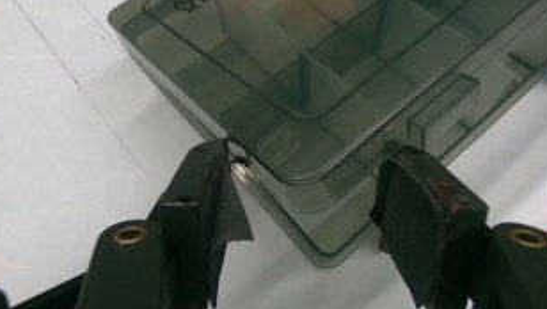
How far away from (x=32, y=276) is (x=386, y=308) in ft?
0.488

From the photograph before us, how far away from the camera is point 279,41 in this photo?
15.4 cm

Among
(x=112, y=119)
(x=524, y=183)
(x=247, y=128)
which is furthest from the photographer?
(x=112, y=119)

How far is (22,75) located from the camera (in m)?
0.212

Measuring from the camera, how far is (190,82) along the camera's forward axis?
140mm

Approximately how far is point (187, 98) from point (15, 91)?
0.429 feet

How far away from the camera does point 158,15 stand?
16.2 centimetres

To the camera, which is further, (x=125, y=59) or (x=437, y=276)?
(x=125, y=59)

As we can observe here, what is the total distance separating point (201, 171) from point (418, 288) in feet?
0.175

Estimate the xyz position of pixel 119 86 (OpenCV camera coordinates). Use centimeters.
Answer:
(-8.2, -3.6, 20.4)

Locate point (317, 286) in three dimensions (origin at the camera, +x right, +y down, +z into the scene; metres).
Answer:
(0.017, 0.053, 0.155)

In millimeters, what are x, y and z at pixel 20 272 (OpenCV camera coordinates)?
(-110, 52, 165)

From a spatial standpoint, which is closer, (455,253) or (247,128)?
(455,253)

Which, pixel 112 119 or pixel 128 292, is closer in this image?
pixel 128 292

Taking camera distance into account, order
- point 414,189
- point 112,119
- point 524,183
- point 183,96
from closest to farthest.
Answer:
point 414,189 < point 183,96 < point 524,183 < point 112,119

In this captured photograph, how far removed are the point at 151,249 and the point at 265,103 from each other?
7.8 centimetres

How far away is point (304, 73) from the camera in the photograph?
149 mm

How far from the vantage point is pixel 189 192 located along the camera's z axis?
0.077 metres

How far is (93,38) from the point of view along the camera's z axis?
0.219 metres

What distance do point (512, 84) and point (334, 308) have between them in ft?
0.337

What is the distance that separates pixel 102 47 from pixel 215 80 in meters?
0.114

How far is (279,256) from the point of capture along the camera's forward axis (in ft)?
0.528

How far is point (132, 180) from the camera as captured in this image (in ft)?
0.592
